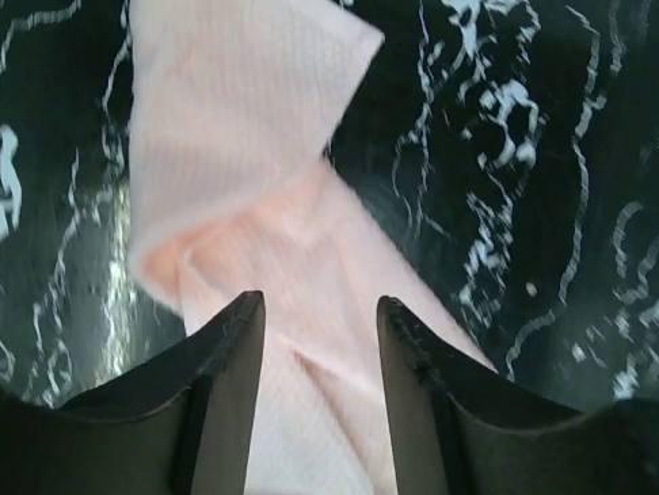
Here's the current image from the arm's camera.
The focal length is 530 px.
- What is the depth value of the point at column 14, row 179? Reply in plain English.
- The point at column 14, row 179 is at a depth of 24.8 cm.
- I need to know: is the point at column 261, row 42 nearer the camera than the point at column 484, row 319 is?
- Yep.
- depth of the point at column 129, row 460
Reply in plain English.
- The camera is separated from the point at column 129, row 460 by 5.5 cm.
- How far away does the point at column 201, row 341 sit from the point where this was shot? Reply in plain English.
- The depth at the point at column 201, row 341 is 10.7 cm.
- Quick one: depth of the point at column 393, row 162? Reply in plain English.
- From the lens, the point at column 393, row 162 is about 26.7 cm away.
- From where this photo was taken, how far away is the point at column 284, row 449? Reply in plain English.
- The distance from the camera to the point at column 284, row 449 is 28.6 cm.
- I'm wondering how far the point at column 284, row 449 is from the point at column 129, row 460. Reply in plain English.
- The distance separating the point at column 129, row 460 and the point at column 284, row 449 is roughly 24.7 cm.
